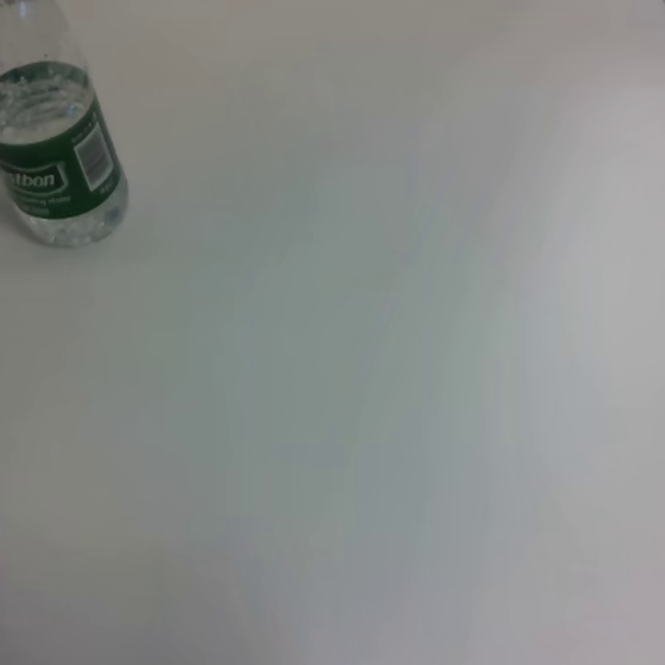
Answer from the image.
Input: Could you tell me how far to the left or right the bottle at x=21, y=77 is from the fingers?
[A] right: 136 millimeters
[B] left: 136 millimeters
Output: [B] left: 136 millimeters
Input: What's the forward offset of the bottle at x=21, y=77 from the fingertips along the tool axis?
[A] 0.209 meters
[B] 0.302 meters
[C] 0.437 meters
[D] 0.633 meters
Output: [B] 0.302 meters
